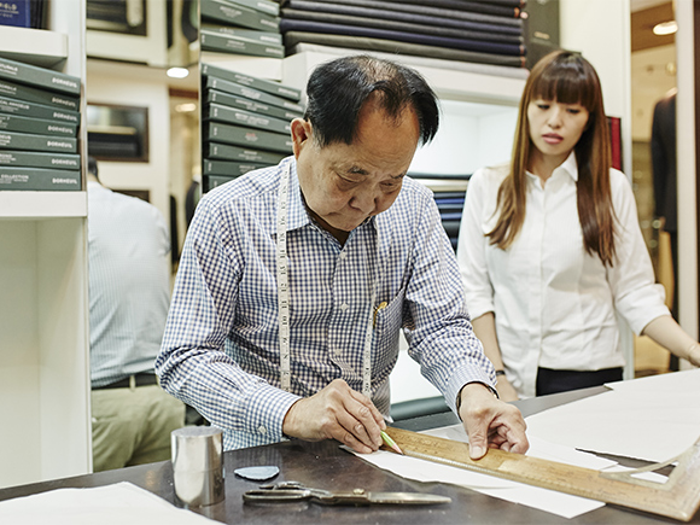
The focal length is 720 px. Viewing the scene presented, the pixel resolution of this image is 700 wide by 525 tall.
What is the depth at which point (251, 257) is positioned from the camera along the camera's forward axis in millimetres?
1474

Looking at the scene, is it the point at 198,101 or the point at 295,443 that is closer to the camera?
the point at 295,443

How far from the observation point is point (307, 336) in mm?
1524

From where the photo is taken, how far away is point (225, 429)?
1485mm

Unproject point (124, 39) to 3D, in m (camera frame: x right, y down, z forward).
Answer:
(-0.72, -0.72, 2.30)

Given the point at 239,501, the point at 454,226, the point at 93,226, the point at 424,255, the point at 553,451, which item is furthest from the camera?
the point at 454,226

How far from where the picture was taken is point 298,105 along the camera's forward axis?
2348 millimetres

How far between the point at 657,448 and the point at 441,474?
1.49 ft

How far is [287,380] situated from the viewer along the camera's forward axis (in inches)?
59.1

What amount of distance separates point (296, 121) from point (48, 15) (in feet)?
3.40

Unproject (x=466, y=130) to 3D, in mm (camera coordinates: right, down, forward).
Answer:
(482, -544, 2975)

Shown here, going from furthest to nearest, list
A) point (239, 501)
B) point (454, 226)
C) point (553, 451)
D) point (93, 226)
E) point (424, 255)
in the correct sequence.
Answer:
point (454, 226), point (93, 226), point (424, 255), point (553, 451), point (239, 501)

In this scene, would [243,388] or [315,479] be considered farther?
[243,388]

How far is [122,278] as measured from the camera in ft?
7.39

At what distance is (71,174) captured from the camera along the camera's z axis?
1.83m

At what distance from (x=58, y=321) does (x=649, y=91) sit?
6.30 m

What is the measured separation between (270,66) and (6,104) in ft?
2.83

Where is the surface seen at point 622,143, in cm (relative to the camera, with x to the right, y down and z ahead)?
(110, -48, 291)

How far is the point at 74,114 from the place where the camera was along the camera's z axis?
6.07 feet

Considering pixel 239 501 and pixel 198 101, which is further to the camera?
pixel 198 101

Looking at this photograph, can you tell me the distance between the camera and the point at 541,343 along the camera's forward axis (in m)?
2.34

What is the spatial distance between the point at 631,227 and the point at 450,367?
47.1 inches

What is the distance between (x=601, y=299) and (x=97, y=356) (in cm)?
161
